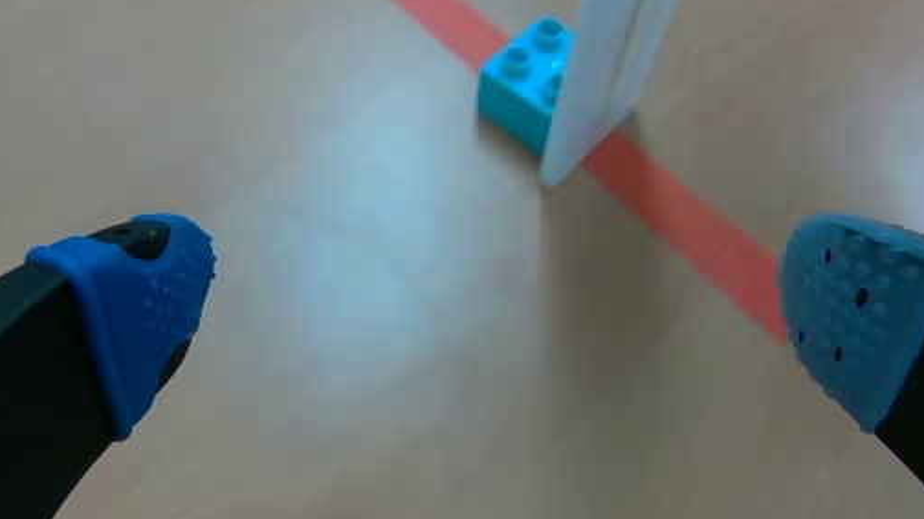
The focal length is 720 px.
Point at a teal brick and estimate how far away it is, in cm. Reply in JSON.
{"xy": [530, 77], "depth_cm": 20.5}
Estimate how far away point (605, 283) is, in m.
0.198
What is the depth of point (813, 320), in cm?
10.0
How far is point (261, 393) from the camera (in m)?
0.180
